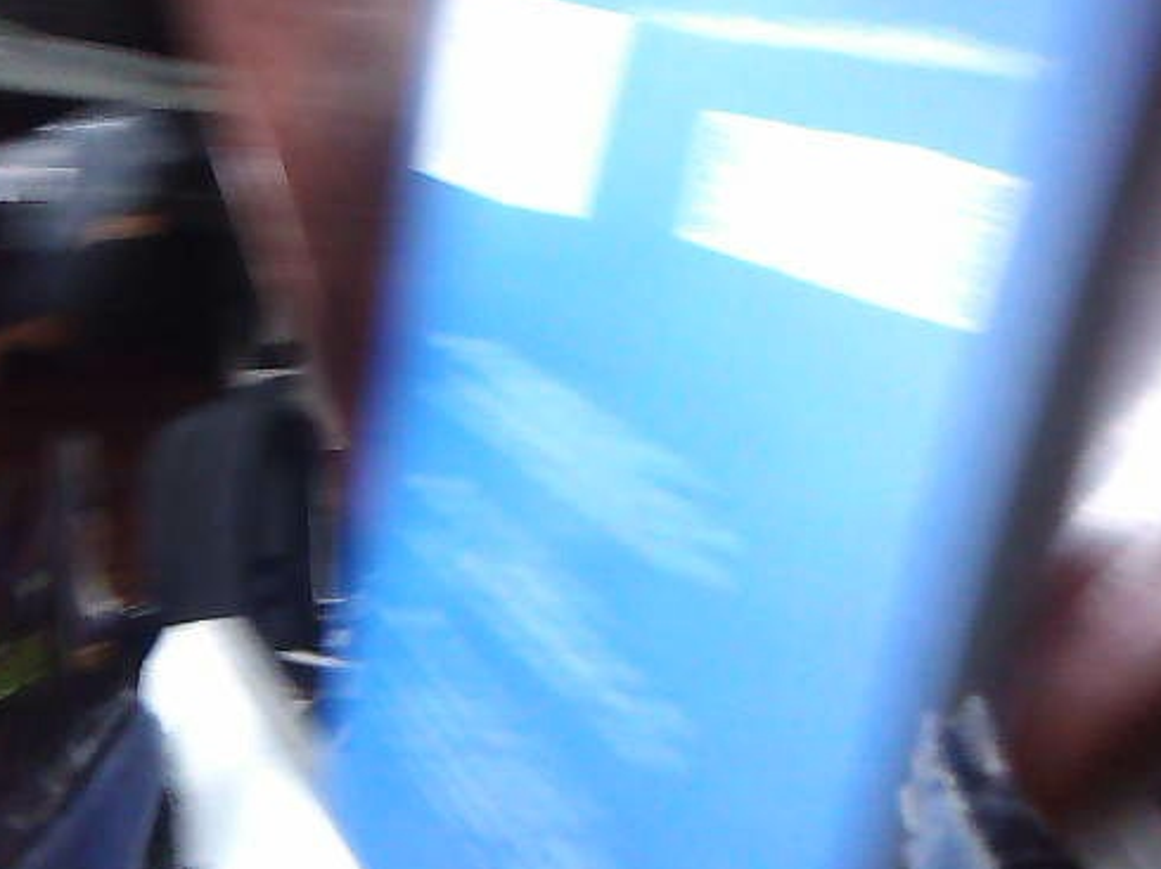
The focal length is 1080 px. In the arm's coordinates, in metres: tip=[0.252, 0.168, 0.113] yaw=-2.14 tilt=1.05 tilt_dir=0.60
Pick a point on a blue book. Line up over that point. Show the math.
Blue book: pixel (735, 460)
Spot straight below the gripper: (874, 671)
Error right in the picture ≈ -0.029 m
Error up in the picture ≈ 0.021 m
Picture right, in the arm's axes = (cos(yaw), sin(yaw)) = (cos(-2.14), sin(-2.14)) = (-0.539, -0.842)
Picture up, in the arm's axes = (-sin(yaw), cos(yaw)) = (0.842, -0.539)
Move = error right × picture right + error up × picture up = -0.029 × (-0.539, -0.842) + 0.021 × (0.842, -0.539) = (0.033, 0.013) m
Goal = tip + move = (0.252, 0.168) + (0.033, 0.013) = (0.285, 0.181) m
Distance to move = √(0.033² + 0.013²) = 0.035 m
Lined up before moving (within 0.02 m)? 0.035 ≥ 0.02, so no
